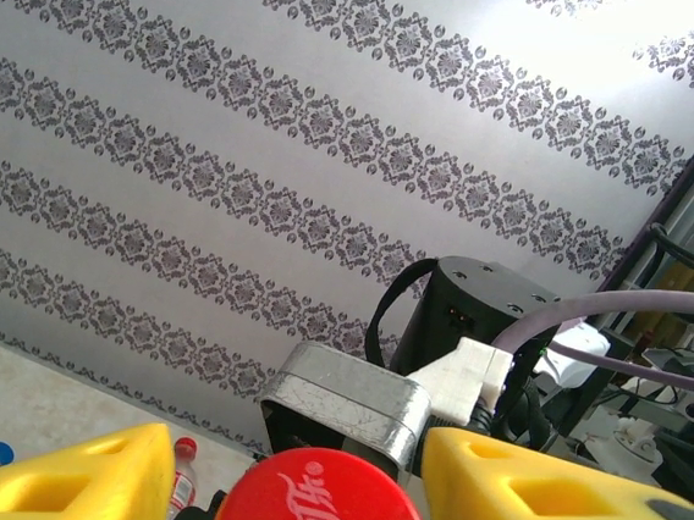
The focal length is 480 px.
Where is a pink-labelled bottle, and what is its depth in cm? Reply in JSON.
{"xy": [185, 488], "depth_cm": 59.7}
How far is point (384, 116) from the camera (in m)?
0.636
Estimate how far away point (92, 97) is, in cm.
65.0
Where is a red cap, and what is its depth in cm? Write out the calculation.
Location: (309, 504)
Edges: (221, 505), (412, 505)
Size in pixels = 412 - 221 = 191 px
Physical size ~ 2.6 cm
Distance = focal length * physical size / size in pixels = 480 * 2.6 / 191 = 6.5 cm
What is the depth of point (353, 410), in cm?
12.4
